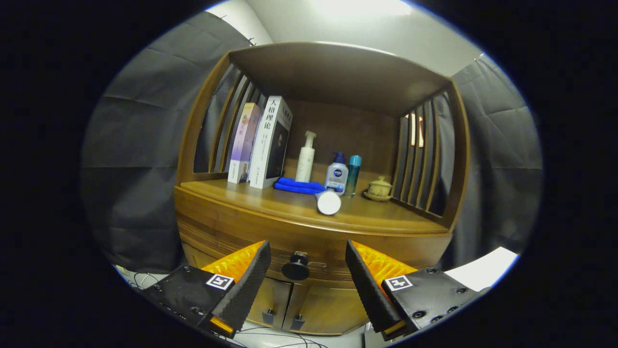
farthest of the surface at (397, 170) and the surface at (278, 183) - The surface at (397, 170).
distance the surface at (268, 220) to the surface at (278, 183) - 20.3 centimetres.
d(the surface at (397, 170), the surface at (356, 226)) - 41.2 centimetres.
